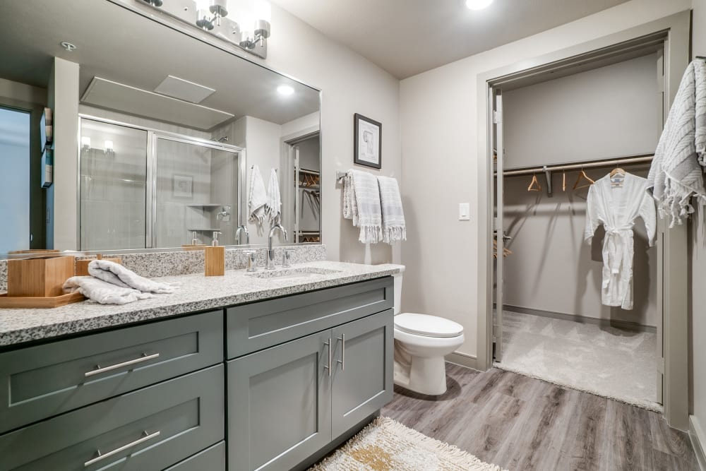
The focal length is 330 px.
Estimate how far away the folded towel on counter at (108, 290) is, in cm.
96.0
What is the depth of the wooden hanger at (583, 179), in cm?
352.7
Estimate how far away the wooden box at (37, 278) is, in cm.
92.8
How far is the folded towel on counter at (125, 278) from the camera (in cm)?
102.3
